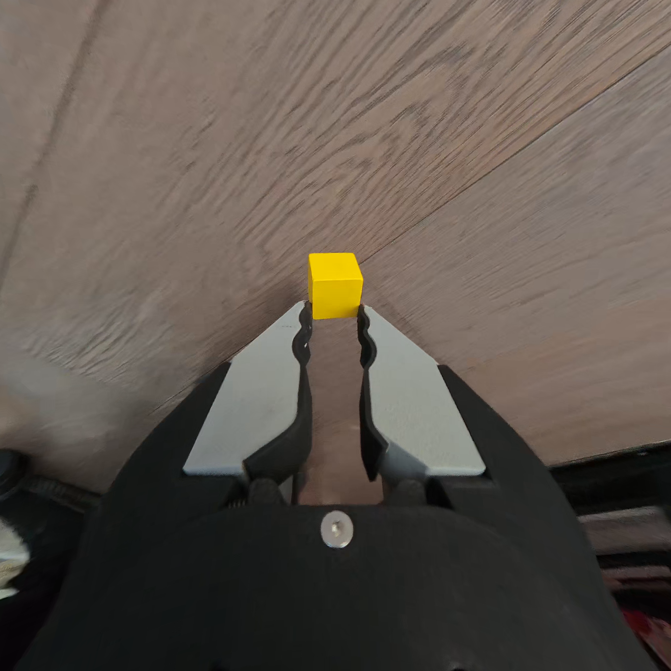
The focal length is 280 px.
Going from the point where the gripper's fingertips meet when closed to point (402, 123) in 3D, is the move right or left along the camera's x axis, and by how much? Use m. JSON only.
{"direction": "right", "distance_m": 0.035}

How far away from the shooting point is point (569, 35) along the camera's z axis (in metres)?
0.12

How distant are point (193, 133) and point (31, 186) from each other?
10.9 cm

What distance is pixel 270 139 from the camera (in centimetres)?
15.0

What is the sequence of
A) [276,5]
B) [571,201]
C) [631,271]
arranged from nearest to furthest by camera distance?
[276,5] < [571,201] < [631,271]

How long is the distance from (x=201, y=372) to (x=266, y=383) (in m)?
0.24

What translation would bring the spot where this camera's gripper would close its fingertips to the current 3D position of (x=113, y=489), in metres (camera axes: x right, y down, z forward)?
(-0.046, 0.046, -0.093)

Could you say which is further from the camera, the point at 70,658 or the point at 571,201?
the point at 571,201

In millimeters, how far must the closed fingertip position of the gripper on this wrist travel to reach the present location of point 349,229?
65

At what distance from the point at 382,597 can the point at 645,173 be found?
244 millimetres

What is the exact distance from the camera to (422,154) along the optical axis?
15.4 cm

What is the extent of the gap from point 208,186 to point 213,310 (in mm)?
100

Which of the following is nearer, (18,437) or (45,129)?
(45,129)

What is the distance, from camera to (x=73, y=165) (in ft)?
0.52

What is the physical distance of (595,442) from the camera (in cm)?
40.0

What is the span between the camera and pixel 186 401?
80 millimetres

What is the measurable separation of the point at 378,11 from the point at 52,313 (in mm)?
307

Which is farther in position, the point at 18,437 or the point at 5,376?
the point at 18,437

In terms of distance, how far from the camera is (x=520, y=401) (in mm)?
328

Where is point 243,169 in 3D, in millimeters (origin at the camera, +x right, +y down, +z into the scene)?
(-52, -95, 161)

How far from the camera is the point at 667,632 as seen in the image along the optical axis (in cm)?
236.1

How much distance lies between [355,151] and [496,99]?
7.1 cm

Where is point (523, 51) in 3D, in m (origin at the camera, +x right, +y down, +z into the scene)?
(0.084, -0.127, 0.126)

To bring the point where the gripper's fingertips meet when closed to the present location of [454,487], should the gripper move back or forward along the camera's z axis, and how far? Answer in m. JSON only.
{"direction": "back", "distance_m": 0.093}

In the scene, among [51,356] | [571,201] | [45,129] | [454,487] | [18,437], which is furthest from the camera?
[18,437]

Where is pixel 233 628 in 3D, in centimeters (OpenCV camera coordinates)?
(-1.4, 4.1, 3.9)

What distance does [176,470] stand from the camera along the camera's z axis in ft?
0.20
